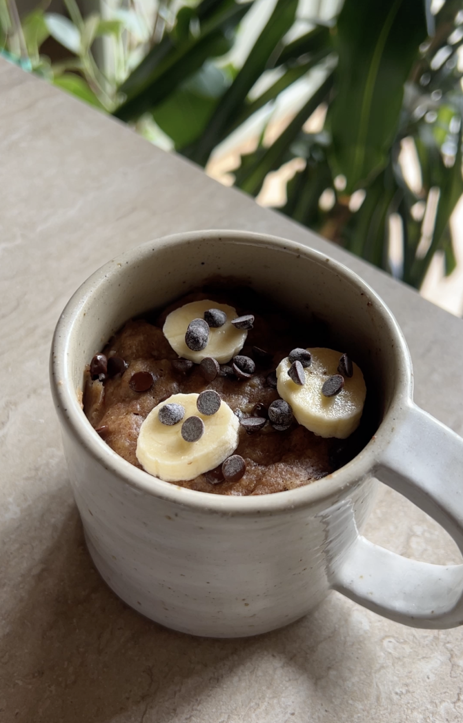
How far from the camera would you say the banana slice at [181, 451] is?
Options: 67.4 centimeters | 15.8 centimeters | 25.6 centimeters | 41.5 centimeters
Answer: 25.6 centimeters
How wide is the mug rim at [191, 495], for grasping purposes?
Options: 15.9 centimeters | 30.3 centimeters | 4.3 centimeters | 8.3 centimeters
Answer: 8.3 centimeters
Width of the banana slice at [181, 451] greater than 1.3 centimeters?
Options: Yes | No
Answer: Yes
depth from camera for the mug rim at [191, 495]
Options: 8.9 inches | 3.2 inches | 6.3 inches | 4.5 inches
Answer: 8.9 inches
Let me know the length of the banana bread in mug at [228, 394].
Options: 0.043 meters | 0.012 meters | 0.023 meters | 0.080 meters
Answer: 0.080 meters
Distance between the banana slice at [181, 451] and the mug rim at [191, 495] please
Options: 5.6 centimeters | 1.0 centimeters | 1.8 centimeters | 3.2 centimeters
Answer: 3.2 centimeters
